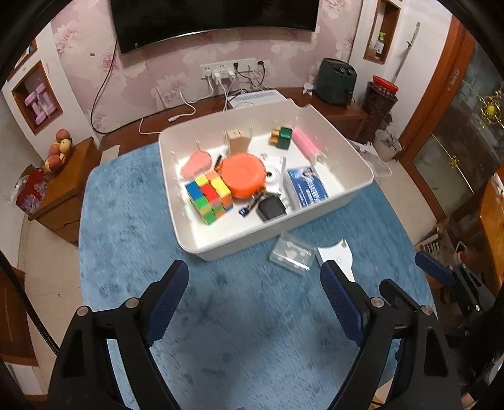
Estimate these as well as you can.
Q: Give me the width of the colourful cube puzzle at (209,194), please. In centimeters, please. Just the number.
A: 5.6
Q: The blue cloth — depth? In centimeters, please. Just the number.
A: 23.5
